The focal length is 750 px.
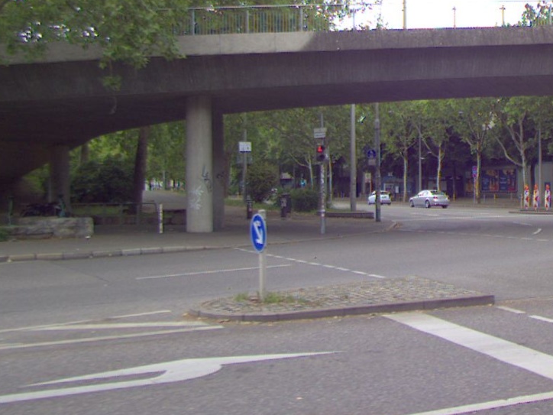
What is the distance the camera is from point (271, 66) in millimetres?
23578

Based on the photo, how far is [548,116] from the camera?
5958 cm

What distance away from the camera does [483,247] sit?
51.8 ft

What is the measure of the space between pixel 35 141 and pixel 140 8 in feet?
74.0

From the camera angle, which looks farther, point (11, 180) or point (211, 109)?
point (11, 180)

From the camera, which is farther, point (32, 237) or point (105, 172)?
point (105, 172)

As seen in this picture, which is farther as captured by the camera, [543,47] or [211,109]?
[211,109]

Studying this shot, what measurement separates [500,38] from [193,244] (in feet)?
36.7

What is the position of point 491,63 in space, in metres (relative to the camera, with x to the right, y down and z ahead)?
(6.93, -4.51, 23.54)

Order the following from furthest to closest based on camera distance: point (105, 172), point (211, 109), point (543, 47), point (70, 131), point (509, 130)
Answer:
point (509, 130) > point (105, 172) > point (70, 131) > point (211, 109) > point (543, 47)

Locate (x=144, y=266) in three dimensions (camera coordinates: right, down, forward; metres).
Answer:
(-2.15, 0.95, 13.76)

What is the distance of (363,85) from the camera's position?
87.0 ft

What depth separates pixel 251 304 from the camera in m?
8.31

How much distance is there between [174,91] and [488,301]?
18611 millimetres

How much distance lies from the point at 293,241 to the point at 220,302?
36.5ft

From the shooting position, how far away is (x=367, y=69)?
77.7ft

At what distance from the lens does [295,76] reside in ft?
78.1

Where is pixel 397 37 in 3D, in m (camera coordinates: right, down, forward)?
(3.68, -5.00, 22.64)

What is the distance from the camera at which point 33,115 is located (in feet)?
98.2

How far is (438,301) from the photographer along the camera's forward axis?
28.2 feet

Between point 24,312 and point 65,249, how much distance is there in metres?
9.53

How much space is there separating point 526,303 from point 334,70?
16262mm

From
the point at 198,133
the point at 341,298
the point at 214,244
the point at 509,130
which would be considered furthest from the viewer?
the point at 509,130
